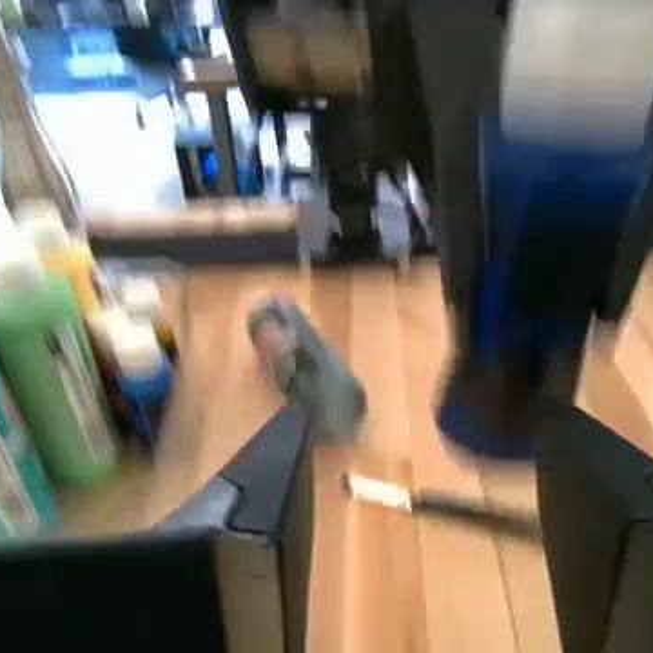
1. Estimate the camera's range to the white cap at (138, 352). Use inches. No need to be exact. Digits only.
14
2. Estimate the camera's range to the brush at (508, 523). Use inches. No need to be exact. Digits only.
14
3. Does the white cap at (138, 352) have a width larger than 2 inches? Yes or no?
no
